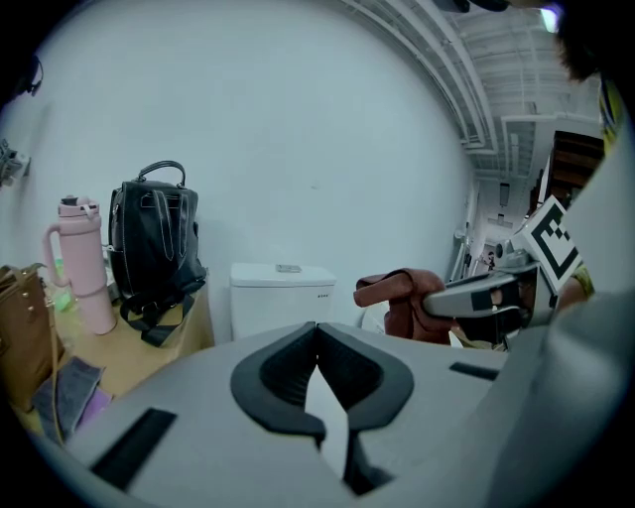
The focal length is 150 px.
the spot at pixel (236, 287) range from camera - 0.382 m.
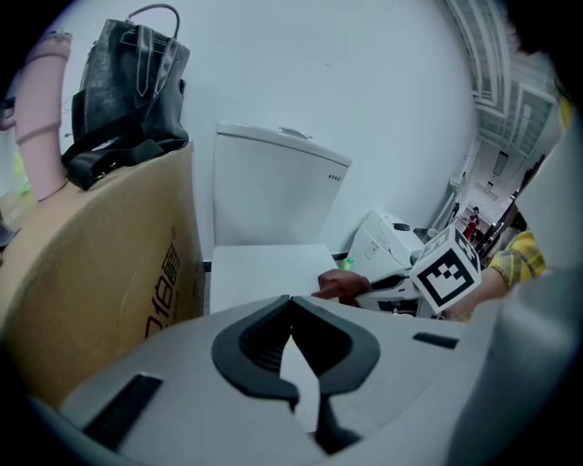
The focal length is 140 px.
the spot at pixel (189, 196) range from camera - 0.400 m.
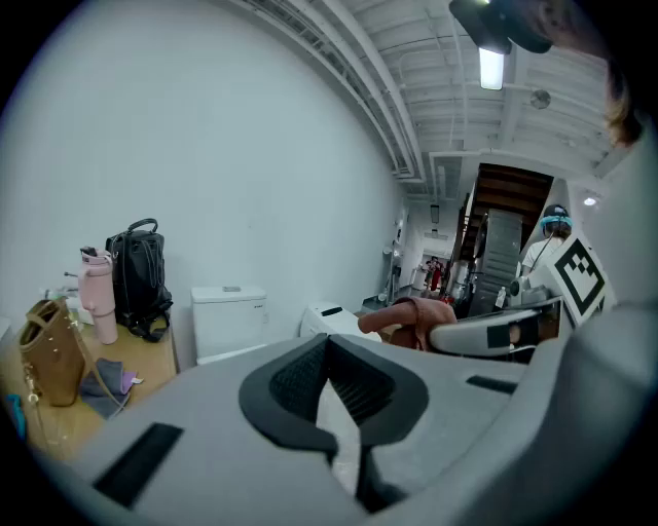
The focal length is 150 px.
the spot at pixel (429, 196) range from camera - 2.837 m.
